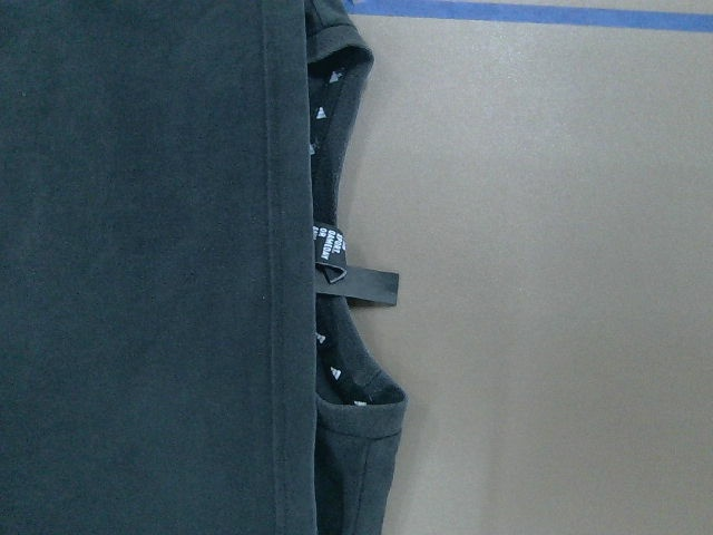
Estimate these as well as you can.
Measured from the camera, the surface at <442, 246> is 26.3 cm away.
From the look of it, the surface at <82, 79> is 26.7 cm from the camera.
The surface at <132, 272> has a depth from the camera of 25.6 cm.
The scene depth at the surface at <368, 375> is 25.0 cm.
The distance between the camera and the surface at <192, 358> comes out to 25.0 cm.
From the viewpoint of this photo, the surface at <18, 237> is 25.8 cm away.
